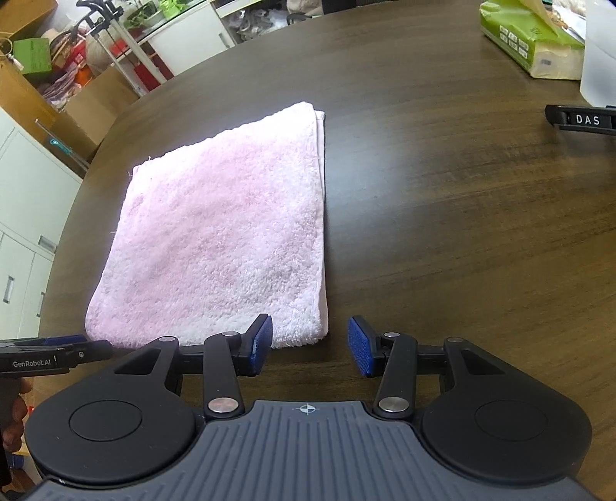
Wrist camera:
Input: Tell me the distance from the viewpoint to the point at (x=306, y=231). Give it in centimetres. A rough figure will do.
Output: 21 centimetres.
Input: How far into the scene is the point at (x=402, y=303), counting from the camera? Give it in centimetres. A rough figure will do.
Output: 17 centimetres.
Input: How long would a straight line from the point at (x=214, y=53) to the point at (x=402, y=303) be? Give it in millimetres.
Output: 1662 millimetres.
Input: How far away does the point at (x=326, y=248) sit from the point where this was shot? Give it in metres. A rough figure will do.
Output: 0.21 metres.
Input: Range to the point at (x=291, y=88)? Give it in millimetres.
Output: 318 millimetres.
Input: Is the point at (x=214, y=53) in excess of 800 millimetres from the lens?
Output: Yes.
